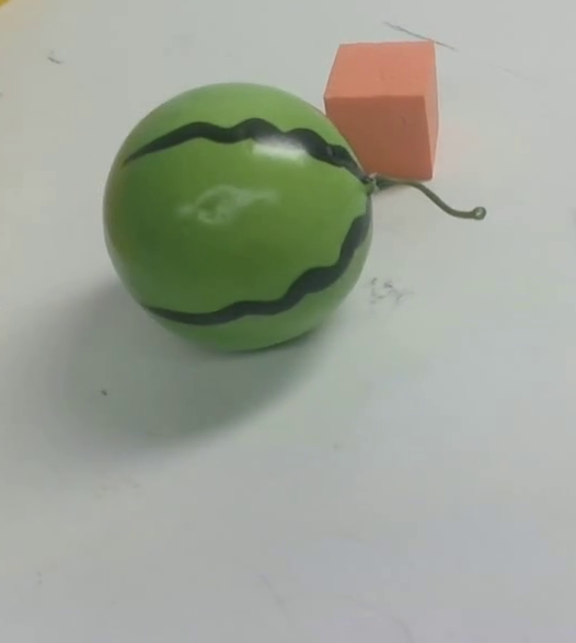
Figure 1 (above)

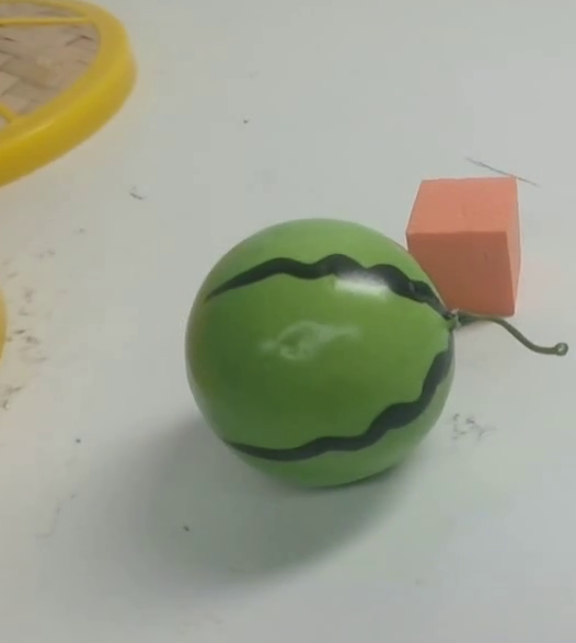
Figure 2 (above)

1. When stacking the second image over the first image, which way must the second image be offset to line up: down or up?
Up
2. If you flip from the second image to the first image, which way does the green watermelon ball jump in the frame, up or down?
Up
